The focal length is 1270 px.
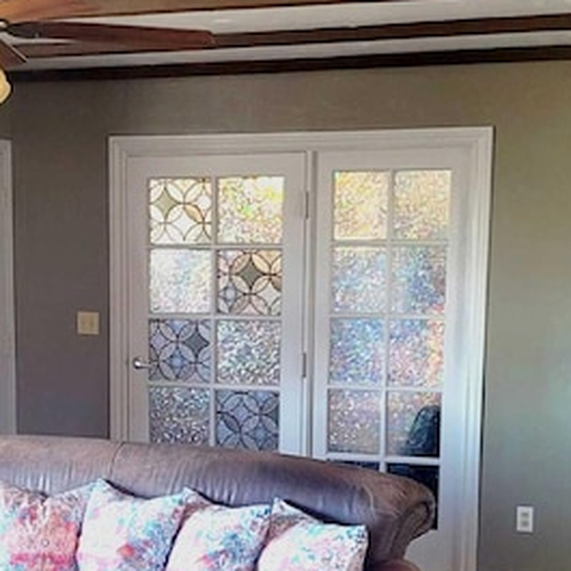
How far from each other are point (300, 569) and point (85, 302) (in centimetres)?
310

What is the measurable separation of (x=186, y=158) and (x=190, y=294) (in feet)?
2.10

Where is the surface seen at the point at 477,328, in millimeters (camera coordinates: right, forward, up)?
(832, 5734, -196)

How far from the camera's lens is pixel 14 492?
3.89 m

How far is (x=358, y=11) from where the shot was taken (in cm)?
473

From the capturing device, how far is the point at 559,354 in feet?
18.6

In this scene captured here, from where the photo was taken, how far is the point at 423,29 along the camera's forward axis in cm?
499

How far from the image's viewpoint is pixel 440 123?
227 inches

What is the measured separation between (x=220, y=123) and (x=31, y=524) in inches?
106

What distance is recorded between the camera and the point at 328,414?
19.6ft

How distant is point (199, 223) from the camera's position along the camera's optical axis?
20.1 feet

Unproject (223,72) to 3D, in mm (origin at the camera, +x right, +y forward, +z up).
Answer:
(-291, 5930, 960)

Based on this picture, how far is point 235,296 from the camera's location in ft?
19.9

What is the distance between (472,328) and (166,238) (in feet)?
4.95

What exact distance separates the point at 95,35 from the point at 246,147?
2636mm

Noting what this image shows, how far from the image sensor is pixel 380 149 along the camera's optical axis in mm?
5843

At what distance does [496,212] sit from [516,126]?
37 cm

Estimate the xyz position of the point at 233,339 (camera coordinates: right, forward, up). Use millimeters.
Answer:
(-247, 6097, -257)
